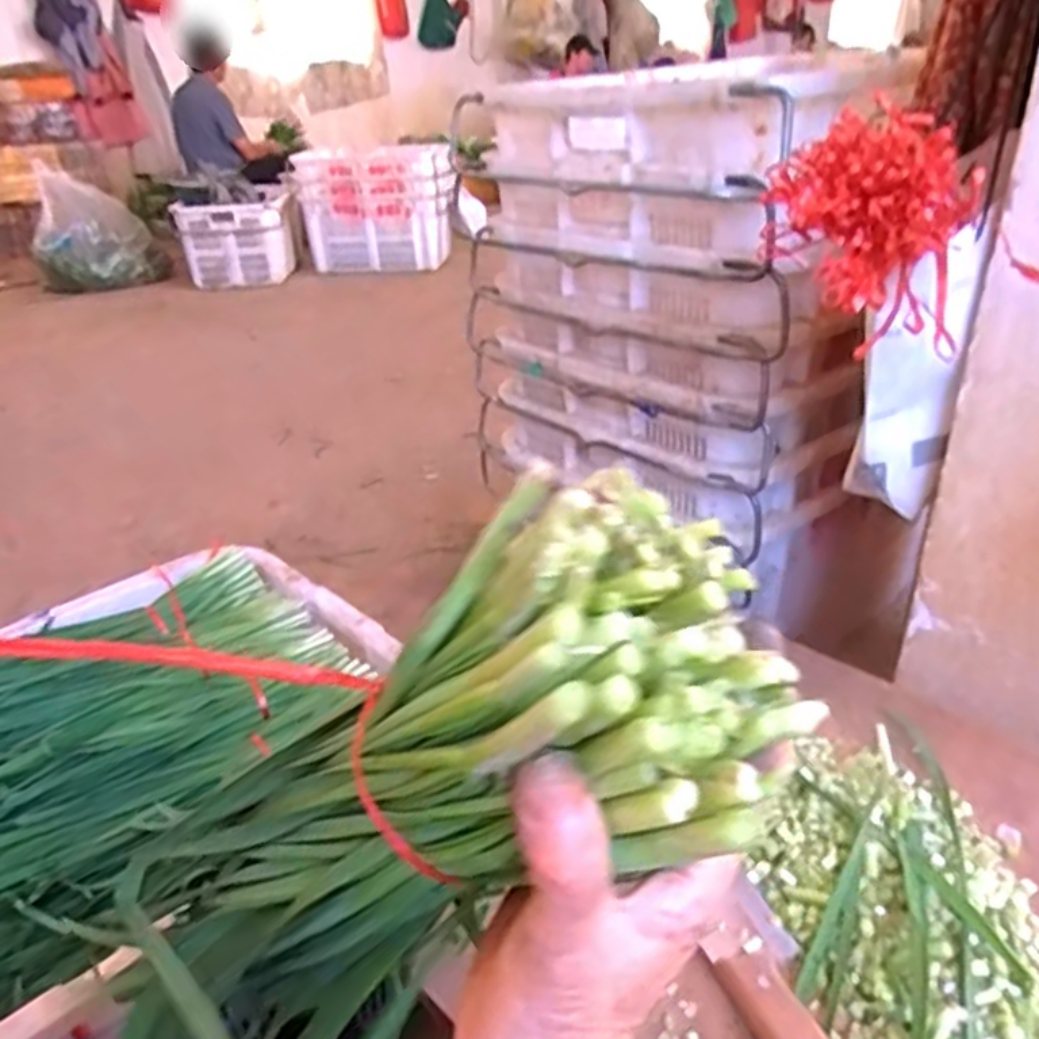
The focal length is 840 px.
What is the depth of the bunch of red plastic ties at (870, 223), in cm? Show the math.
Endpoints: (875, 98), (875, 344)
Actual size ≈ 17.8 cm
Size in the image = 344 - 98 = 246 px
Distance from the camera = focal length · actual size / size in the image = 840 · 17.8 / 246 = 60.8 cm
